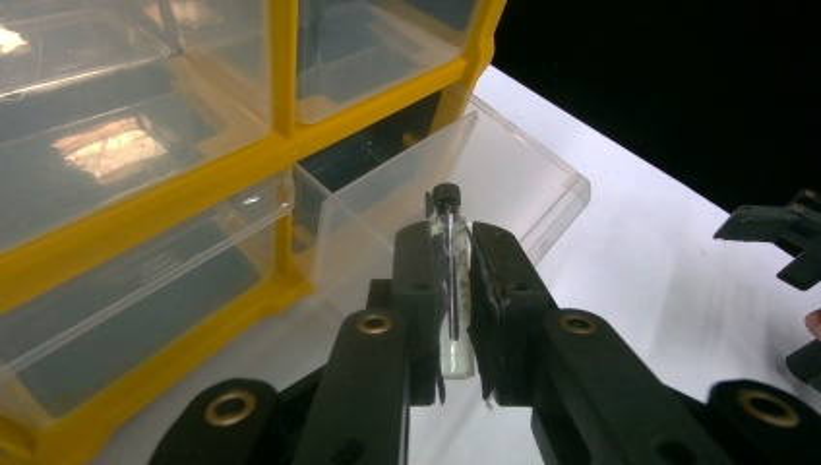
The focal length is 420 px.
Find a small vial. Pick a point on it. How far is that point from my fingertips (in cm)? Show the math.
Where the fingertips would meet: pixel (446, 260), depth: about 11.4 cm
Small vial: pixel (448, 225), depth: about 9.5 cm
Forward = object depth - fingertip depth = 9.5 - 11.4 = -1.9 cm
Right of the fingertips: about -0.1 cm
Down from the fingertips: about -0.9 cm
Distance = sqrt(forward^2 + right^2 + down^2) = sqrt((-1.9)^2 + (-0.1)^2 + (-0.9)^2) = 2.1 cm
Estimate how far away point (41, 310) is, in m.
0.116
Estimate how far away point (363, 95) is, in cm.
17.9
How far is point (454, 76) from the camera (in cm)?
22.8
